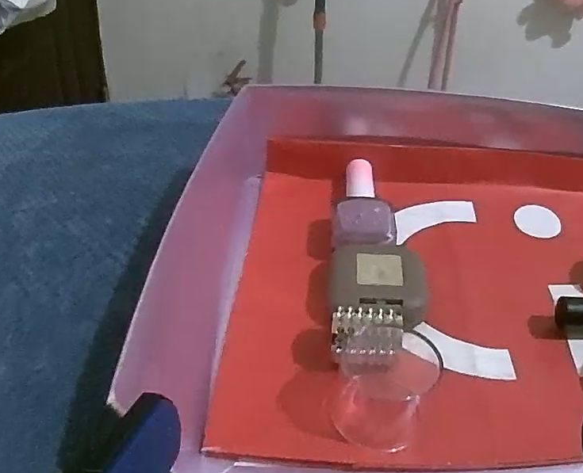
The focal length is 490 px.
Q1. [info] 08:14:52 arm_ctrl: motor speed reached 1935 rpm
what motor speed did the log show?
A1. the log showed a motor speed of 1935 rpm.

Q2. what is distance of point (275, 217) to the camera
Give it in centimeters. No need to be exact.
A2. 30 cm

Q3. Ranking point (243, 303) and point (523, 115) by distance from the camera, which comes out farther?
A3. point (523, 115)

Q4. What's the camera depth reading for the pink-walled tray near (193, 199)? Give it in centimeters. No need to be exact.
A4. 21 cm

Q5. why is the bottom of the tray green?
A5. it isn't green, the bottom of the tray is red.

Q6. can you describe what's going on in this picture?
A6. a pink-walled tray with a red base sits next to some dark blue fabric, with a pale wall behind it. inside the tray there's a small bottle with a pink cap, a grey rounded item with metal pins or studs by it, and a clear round container. there are also white shapes on the red base and part of a black object at the right edge.

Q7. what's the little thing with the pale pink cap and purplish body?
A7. it looks like a small bottle of nail polish.

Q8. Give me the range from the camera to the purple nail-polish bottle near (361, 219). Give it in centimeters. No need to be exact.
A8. 26 cm

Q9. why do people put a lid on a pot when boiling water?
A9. a lid keeps the heat and steam in, so the water boils faster.

